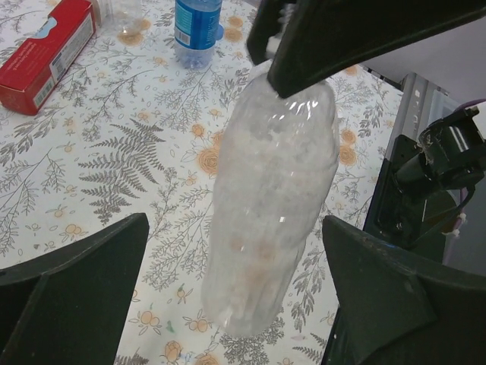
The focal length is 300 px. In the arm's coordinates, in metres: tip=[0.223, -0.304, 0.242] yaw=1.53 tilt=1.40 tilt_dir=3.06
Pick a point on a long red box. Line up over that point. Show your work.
Long red box: at (45, 53)
Where the gripper would land: (234, 221)
Offset right in the picture ≈ -0.213 m
Offset up in the picture ≈ 0.275 m
Picture right, in the arm's axes = (cos(yaw), sin(yaw)) = (cos(1.53), sin(1.53)) = (0.041, 0.999)
Picture up, in the arm's axes = (-sin(yaw), cos(yaw)) = (-0.999, 0.041)
Move = offset right · picture right + offset up · picture up = -0.213 · (0.041, 0.999) + 0.275 · (-0.999, 0.041) = (-0.283, -0.202) m
New position = tip + move = (0.223, -0.304) + (-0.283, -0.202) = (-0.060, -0.506) m
Length of the move = √((-0.283)² + (-0.202)²) = 0.348 m
Lined up to begin with (within 0.02 m)? 0.348 ≥ 0.02, so no
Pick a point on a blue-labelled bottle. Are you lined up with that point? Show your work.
Blue-labelled bottle: at (196, 26)
Where the gripper would land: (234, 221)
Offset right in the picture ≈ -0.030 m
Offset up in the picture ≈ 0.338 m
Picture right, in the arm's axes = (cos(yaw), sin(yaw)) = (cos(1.53), sin(1.53)) = (0.041, 0.999)
Picture up, in the arm's axes = (-sin(yaw), cos(yaw)) = (-0.999, 0.041)
Move = offset right · picture right + offset up · picture up = -0.030 · (0.041, 0.999) + 0.338 · (-0.999, 0.041) = (-0.339, -0.016) m
New position = tip + move = (0.223, -0.304) + (-0.339, -0.016) = (-0.116, -0.320) m
Length of the move = √((-0.339)² + (-0.016)²) = 0.339 m
Lined up (within 0.02 m)? 0.339 ≥ 0.02, so no
